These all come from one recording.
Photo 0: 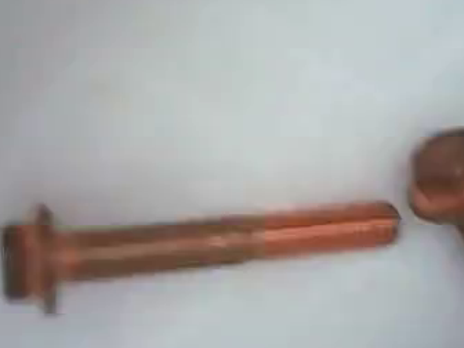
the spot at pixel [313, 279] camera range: 5 inches
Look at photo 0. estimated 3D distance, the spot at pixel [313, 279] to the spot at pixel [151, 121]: 2 inches
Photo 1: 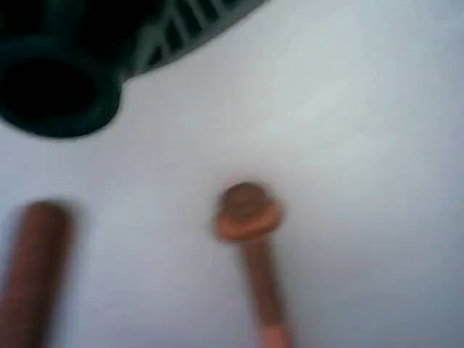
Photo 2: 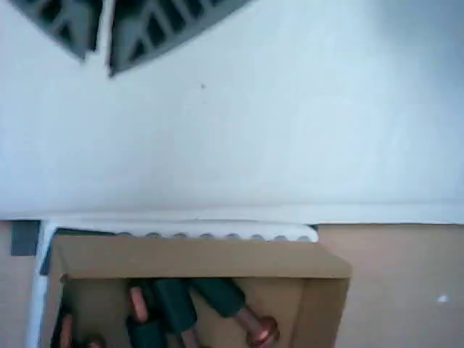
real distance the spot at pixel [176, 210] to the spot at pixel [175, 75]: 4 inches
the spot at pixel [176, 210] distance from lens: 9 inches
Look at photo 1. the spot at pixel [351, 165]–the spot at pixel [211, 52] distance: 2 inches
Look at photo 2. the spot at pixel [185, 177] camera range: 9 inches
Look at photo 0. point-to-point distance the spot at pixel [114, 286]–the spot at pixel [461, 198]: 3 inches
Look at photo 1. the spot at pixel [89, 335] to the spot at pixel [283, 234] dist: 3 inches
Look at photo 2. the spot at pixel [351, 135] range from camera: 10 inches
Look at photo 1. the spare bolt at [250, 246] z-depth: 4 inches
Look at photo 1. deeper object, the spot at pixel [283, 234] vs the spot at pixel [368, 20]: the spot at pixel [283, 234]
